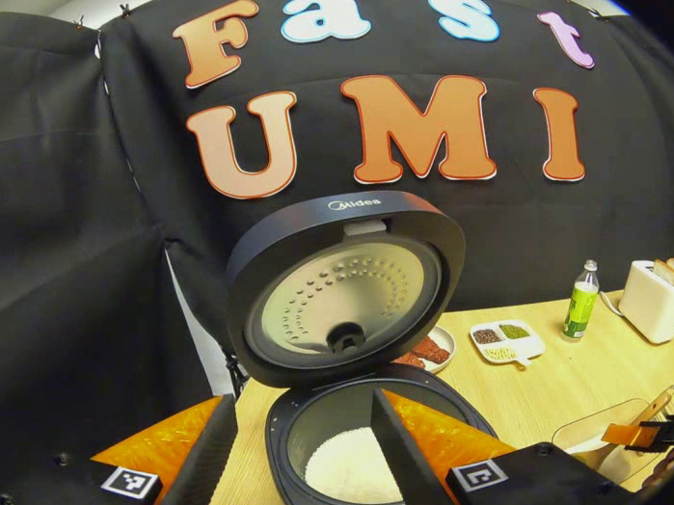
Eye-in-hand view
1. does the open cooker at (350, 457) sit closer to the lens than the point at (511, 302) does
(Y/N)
Y
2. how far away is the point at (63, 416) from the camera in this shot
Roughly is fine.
372 mm
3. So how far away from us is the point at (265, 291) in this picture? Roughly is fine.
236 mm
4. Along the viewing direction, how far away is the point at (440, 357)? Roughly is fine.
592 mm
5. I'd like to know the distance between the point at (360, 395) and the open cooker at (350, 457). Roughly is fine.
99 mm
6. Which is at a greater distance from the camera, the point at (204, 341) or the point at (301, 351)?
the point at (204, 341)
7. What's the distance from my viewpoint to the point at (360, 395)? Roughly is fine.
359 mm
